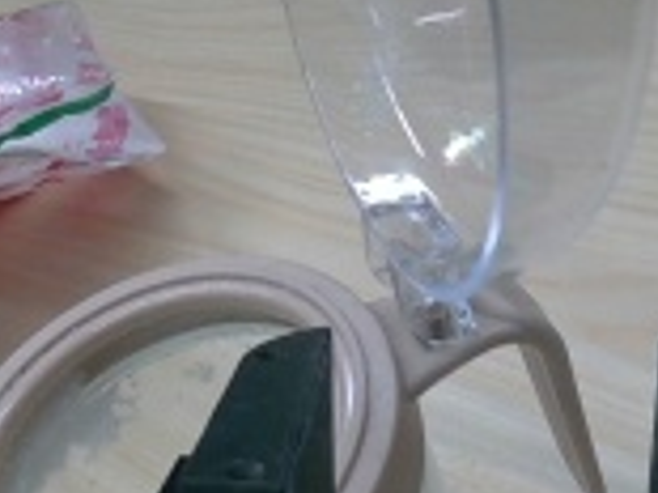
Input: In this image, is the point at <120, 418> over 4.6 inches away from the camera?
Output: yes
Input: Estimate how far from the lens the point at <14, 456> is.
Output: about 6.3 inches
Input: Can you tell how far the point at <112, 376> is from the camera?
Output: about 6.8 inches
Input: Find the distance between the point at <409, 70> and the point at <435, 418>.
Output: about 4.9 inches
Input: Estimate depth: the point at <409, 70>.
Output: about 5.8 inches
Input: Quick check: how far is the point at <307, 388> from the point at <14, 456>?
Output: about 3.6 inches
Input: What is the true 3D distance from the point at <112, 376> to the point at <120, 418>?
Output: about 0.3 inches
